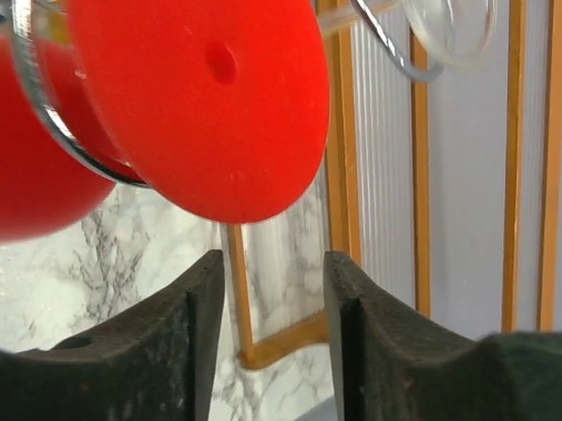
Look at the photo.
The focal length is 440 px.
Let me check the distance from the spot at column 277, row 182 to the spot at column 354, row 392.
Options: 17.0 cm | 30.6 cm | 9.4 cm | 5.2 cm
5.2 cm
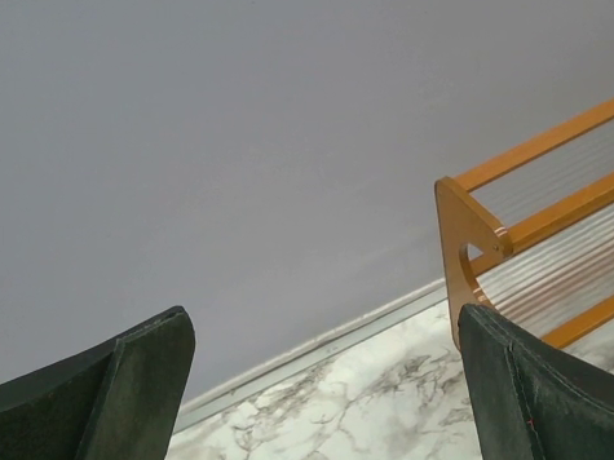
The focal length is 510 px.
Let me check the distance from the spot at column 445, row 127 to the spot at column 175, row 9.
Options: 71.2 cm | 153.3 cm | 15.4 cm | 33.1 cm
33.1 cm
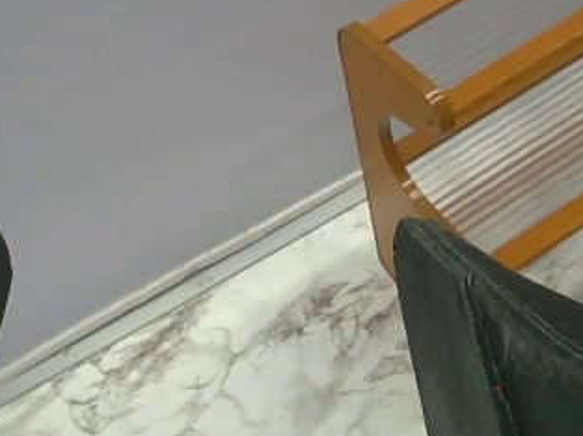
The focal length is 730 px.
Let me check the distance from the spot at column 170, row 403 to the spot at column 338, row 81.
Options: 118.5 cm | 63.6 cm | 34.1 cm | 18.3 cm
34.1 cm
